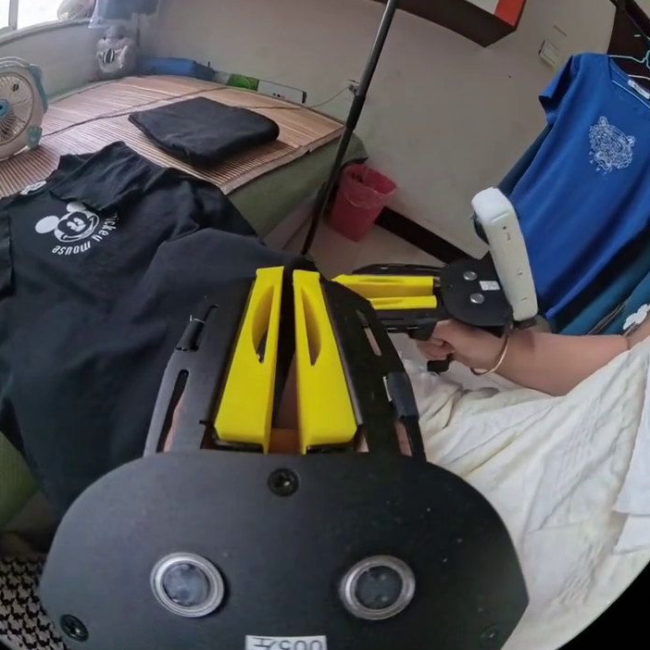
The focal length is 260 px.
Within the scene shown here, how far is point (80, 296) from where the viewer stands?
0.855 feet

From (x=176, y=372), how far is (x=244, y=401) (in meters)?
0.02

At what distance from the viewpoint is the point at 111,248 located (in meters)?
0.32

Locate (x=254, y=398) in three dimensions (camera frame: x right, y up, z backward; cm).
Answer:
(-2.0, -2.1, -7.1)

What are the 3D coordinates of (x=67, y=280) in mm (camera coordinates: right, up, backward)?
(-389, 52, -265)

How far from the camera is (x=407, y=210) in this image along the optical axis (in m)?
1.52

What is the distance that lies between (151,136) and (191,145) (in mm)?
159

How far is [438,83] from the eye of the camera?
897mm

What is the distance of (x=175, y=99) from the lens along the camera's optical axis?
28.56 inches

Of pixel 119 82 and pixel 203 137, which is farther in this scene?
pixel 119 82

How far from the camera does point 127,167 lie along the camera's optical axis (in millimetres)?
409

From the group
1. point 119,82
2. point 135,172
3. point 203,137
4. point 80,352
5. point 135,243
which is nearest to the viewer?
point 80,352

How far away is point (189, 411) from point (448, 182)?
1.69 metres

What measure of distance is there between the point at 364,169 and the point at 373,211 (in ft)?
0.94

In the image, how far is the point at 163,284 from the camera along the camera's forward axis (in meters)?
0.26

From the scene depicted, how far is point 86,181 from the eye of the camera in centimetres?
35.4

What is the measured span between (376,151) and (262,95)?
713 millimetres

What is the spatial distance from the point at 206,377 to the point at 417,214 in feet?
5.69

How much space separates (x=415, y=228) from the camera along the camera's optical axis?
5.305 feet

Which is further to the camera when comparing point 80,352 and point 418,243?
point 418,243

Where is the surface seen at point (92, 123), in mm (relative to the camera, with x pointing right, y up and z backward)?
(-793, 670, -469)

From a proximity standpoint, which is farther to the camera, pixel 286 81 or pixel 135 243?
pixel 286 81

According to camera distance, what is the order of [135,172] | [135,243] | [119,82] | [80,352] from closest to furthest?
[80,352], [135,243], [135,172], [119,82]
